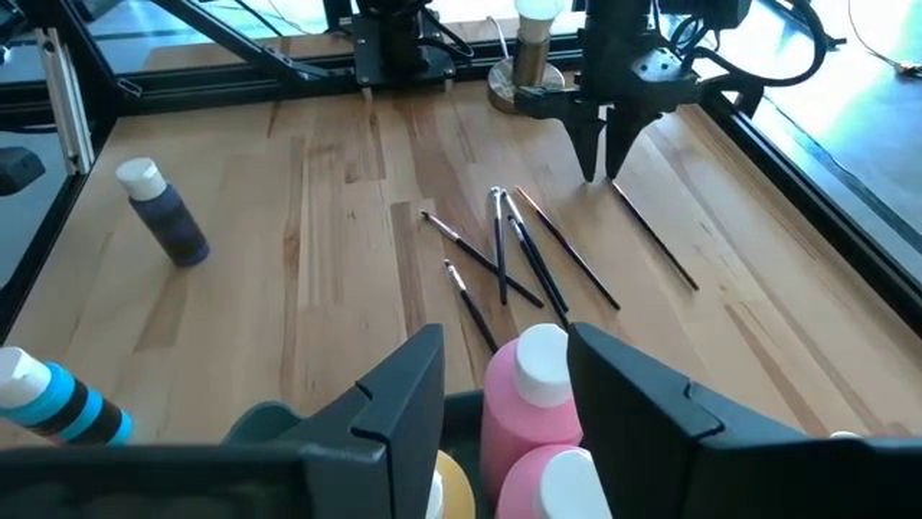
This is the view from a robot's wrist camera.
### To crop this photo so the pink bottle at 529,408 is cut out but the purple bottle at 154,199 stays in, which side should be trimmed: left or right? Answer in JSON.
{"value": "right"}

### From the camera, which is not to the right of the other, the pink bottle at 529,408 or the purple bottle at 154,199? Answer in JSON.
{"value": "the purple bottle"}

### If the items were listed from top to bottom as they appear in the image, would the pink bottle at 529,408 come before the purple bottle at 154,199? Answer in JSON.
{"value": "no"}

